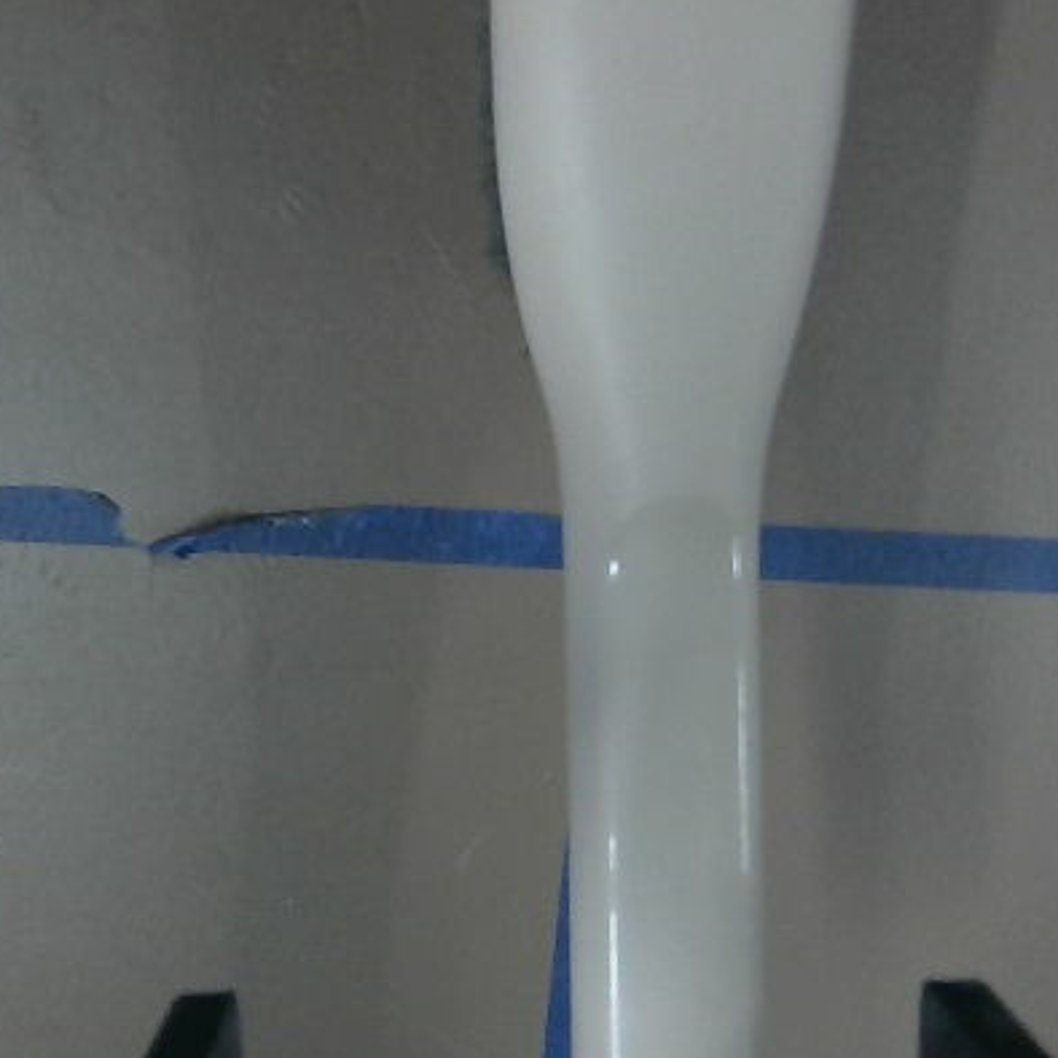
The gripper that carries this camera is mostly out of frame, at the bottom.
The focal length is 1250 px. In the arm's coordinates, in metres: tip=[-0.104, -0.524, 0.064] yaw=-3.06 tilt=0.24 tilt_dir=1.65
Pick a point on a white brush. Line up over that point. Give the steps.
White brush: pixel (669, 65)
Spot straight below the gripper: (548, 771)
Gap right in the picture ≈ 0.011 m
Gap up in the picture ≈ 0.115 m
Picture right, in the arm's axes = (cos(yaw), sin(yaw)) = (cos(-3.06), sin(-3.06)) = (-0.997, -0.082)
Picture up, in the arm's axes = (-sin(yaw), cos(yaw)) = (0.082, -0.997)
Move = gap right * picture right + gap up * picture up = 0.011 * (-0.997, -0.082) + 0.115 * (0.082, -0.997) = (-0.002, -0.116) m
Goal = tip + move = (-0.104, -0.524) + (-0.002, -0.116) = (-0.106, -0.640) m
Distance to move = sqrt((-0.002)^2 + (-0.116)^2) = 0.116 m
Lined up before moving (within 0.02 m)? 0.116 >= 0.02, so no
